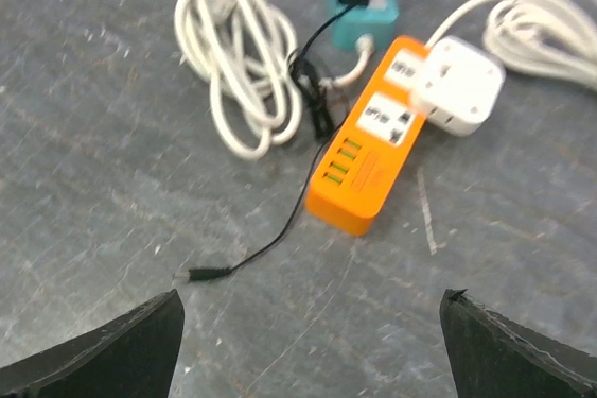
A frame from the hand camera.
[request] Can you estimate how wide the smooth orange plastic power strip near (356, 172) actually is? A rough figure will do. Spell it out.
[reply] forty-seven millimetres
[request] Order the smooth orange plastic power strip near (356, 172) and the blue adapter near (369, 19) by distance to the camera: which is closest?
[reply] the smooth orange plastic power strip
[request] Measure how far the smooth orange plastic power strip near (356, 172) and the blue adapter near (369, 19) are from each other. A rough figure will do. Spell it out.
[reply] one hundred forty-one millimetres
